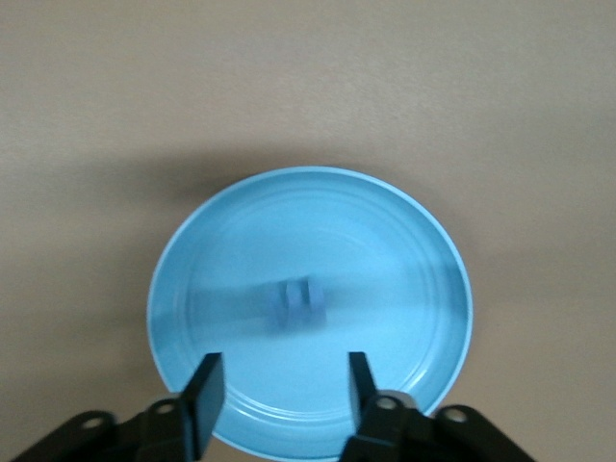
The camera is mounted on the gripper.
Checking the surface at (105,343) against the surface at (302,78), the farther from the camera turns out to be the surface at (105,343).
Judging by eye, the blue plate at (403,241) is 23.0 cm from the camera.
Measured from the camera, the farther of the surface at (448,425) and the letter at (295,306) is the letter at (295,306).
The camera sees the surface at (272,319) at a depth of 24.3 cm.
The z-distance from the camera to the surface at (208,239) is 22.2 cm.
A straight line from the letter at (295,306) to the blue plate at (403,241) would be 7.9 cm long.
The surface at (460,222) sits 23.7 cm from the camera.
